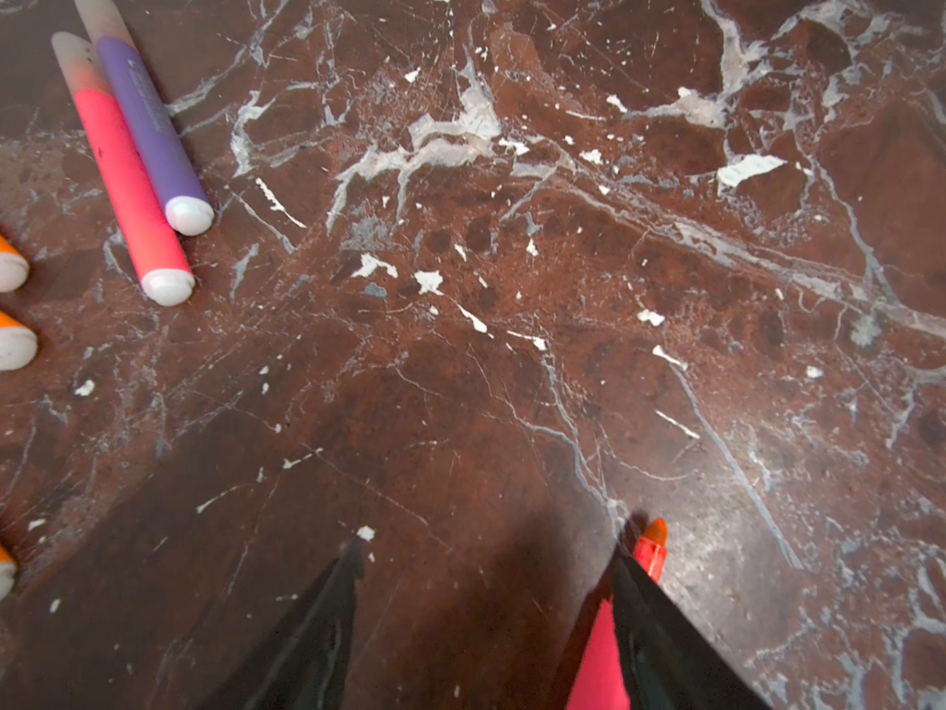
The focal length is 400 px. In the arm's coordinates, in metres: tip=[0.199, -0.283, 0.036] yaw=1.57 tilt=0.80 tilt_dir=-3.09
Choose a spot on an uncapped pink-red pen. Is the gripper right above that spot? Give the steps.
Uncapped pink-red pen: pixel (598, 657)
Spot straight below the gripper: (485, 564)
Offset right in the image ≈ 0.031 m
Offset up in the image ≈ -0.021 m
Image right, in the arm's axes = (cos(yaw), sin(yaw)) = (cos(1.57), sin(1.57)) = (0.001, 1.000)
Image up, in the arm's axes = (-sin(yaw), cos(yaw)) = (-1.000, 0.001)
Move = offset right · image right + offset up · image up = 0.031 · (0.001, 1.000) + (-0.021) · (-1.000, 0.001) = (0.021, 0.031) m
Goal = tip + move = (0.199, -0.283) + (0.021, 0.031) = (0.220, -0.252) m
Distance to move = √(0.021² + 0.031²) = 0.037 m
Lined up (within 0.02 m)? 0.037 ≥ 0.02, so no
